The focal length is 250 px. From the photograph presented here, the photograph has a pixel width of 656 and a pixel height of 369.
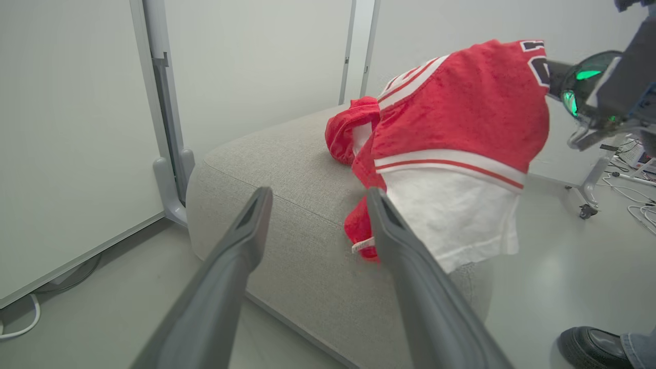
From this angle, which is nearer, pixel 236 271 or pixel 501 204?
pixel 236 271

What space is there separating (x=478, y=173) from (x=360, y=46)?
55.26 inches

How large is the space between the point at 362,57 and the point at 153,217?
1.282 m

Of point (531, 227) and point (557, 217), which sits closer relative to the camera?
point (531, 227)

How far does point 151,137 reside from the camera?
2.056 ft

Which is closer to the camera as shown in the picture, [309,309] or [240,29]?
[309,309]

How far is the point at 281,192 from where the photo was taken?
389mm

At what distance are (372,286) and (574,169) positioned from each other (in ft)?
4.939

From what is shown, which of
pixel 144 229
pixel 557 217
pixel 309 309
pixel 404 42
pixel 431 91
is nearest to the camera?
pixel 431 91

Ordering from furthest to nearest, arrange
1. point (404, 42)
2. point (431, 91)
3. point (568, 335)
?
point (404, 42) → point (568, 335) → point (431, 91)

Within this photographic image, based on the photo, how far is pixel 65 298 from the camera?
53.3cm

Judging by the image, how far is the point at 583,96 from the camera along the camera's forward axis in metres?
0.152

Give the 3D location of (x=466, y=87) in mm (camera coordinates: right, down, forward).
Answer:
(116, -75, 207)

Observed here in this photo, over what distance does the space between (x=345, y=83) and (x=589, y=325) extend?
1.439 meters

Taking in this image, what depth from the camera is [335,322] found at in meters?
0.367

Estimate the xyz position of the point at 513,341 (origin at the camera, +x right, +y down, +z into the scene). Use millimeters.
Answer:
(419, 372, 543)

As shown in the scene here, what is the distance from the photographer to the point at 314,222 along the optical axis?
35.3cm

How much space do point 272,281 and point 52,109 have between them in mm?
521

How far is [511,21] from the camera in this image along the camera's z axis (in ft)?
3.387

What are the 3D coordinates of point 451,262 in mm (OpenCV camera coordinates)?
(105, 73, 211)

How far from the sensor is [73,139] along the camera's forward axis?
1.576 feet

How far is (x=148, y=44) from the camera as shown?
554mm

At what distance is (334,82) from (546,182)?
1.280 m
